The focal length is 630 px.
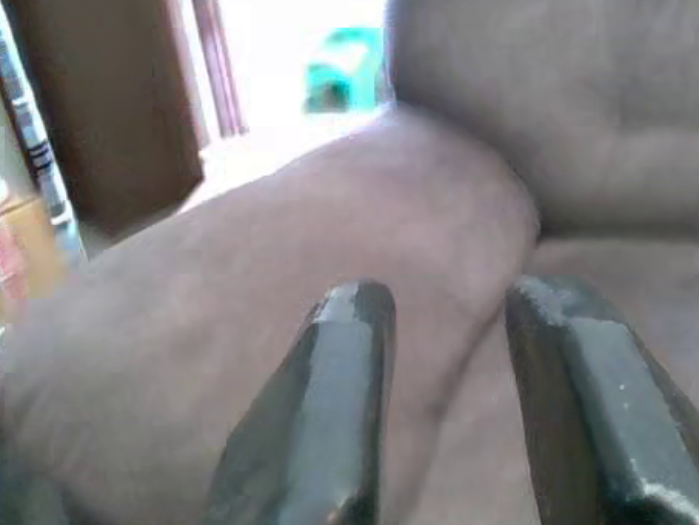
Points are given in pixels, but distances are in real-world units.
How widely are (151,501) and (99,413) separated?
2.17 inches

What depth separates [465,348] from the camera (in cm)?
49.0

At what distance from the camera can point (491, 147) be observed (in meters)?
0.74

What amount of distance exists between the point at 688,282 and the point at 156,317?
18.04 inches

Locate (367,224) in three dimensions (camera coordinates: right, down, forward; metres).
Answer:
(0.014, -0.032, 0.495)

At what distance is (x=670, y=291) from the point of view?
533 mm

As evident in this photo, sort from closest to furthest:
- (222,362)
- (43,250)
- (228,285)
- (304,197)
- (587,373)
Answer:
(587,373)
(222,362)
(228,285)
(304,197)
(43,250)

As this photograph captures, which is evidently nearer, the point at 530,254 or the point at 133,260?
the point at 133,260

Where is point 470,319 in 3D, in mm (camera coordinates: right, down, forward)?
(100, 46, 510)

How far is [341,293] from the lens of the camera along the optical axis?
3.51 inches

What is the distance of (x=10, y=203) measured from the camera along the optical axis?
1089 millimetres

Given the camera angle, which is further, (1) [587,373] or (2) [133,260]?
(2) [133,260]

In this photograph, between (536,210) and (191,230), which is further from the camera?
(536,210)

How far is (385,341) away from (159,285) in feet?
1.11

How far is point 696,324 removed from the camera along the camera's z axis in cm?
47.6

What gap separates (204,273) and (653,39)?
54.8 cm

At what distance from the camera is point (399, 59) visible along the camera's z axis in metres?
0.80

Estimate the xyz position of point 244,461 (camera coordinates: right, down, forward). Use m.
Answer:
(-0.010, 0.020, 0.063)

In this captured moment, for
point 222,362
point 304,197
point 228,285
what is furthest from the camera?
point 304,197

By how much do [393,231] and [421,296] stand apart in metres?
0.07

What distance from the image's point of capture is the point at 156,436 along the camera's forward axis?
341 mm

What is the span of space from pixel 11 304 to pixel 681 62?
106.0cm

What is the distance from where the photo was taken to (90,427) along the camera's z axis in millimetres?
353
